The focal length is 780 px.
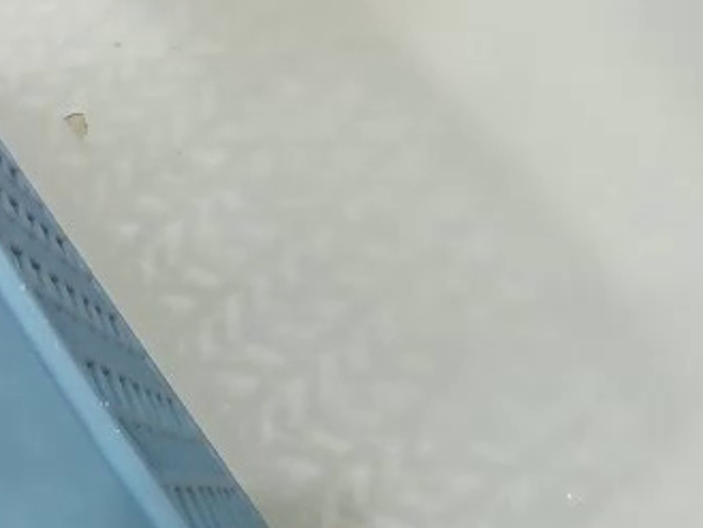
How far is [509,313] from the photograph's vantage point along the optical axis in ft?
0.837

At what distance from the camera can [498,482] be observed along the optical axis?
241 millimetres

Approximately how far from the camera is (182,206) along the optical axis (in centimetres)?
27.0

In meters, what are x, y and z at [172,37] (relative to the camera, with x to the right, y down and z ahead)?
(-0.068, -0.090, 0.289)

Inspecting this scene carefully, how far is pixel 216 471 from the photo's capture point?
0.218m

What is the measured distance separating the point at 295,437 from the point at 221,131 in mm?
113

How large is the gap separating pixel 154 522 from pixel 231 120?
185mm

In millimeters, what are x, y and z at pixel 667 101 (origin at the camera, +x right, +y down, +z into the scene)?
(120, -63, 273)

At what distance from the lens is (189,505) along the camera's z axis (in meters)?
0.139

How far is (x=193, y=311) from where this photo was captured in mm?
260

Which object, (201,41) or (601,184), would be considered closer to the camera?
(601,184)

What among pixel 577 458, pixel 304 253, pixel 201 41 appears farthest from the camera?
pixel 201 41

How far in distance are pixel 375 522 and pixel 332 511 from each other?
0.047 ft

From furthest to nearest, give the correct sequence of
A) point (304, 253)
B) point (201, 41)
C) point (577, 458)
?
1. point (201, 41)
2. point (304, 253)
3. point (577, 458)

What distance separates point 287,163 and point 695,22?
0.572ft

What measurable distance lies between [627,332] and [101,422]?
0.612 ft

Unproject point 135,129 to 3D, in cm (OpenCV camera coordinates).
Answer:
(-8.0, -5.1, 27.9)

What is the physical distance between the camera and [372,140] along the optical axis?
0.273 m

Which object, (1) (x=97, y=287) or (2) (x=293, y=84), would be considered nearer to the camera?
(1) (x=97, y=287)

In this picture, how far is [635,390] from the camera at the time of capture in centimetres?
24.7

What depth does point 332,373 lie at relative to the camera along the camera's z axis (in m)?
0.252

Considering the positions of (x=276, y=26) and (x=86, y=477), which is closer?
(x=86, y=477)

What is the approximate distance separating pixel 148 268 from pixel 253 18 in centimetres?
10.6
